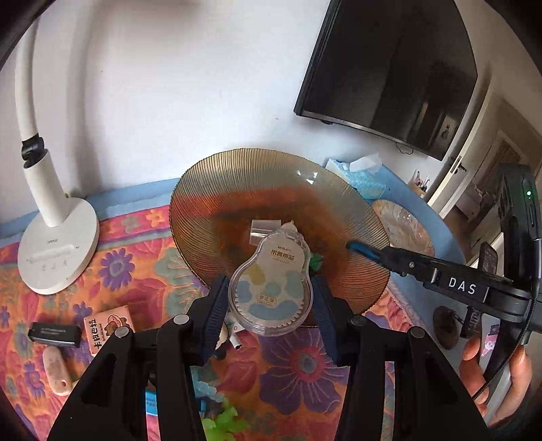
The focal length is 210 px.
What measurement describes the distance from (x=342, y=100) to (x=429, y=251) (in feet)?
1.169

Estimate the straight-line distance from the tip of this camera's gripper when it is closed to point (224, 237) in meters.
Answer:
0.147

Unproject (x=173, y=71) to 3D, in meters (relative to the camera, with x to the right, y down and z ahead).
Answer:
(-0.132, -0.215, 0.208)

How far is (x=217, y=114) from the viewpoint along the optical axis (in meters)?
0.295

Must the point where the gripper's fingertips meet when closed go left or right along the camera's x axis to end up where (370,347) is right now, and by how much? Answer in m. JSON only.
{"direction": "right", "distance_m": 0.035}

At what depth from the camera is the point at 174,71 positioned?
0.208 m

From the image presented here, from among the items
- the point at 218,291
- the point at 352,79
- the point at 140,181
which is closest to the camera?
the point at 218,291

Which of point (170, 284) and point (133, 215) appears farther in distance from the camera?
point (133, 215)

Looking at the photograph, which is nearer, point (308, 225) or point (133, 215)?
point (133, 215)

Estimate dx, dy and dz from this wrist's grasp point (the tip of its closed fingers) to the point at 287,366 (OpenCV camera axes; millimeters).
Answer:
(19, 104, 42)

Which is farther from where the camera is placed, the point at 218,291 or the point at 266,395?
the point at 266,395

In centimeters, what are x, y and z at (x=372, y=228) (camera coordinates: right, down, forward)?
(14.7, 0.3, 27.0)

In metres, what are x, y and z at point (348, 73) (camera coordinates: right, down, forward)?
(0.116, -0.221, 0.223)

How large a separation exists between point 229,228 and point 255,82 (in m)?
0.239

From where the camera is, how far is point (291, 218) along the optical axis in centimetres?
32.7

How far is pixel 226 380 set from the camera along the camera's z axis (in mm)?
151

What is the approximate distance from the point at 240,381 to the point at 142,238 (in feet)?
0.659

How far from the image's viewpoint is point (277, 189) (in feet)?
1.107

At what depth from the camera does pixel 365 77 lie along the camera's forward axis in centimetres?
23.7

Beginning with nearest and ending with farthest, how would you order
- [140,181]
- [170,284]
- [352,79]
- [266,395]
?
[266,395], [170,284], [352,79], [140,181]

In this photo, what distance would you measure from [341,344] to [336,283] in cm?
18.9

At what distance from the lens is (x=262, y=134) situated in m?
0.366

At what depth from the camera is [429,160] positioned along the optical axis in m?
0.903

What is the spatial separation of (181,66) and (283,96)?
0.609 feet

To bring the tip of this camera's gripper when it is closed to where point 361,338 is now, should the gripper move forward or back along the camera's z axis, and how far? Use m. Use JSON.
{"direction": "back", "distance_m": 0.069}

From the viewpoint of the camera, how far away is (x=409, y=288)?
0.955ft

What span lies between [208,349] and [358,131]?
22.24 inches
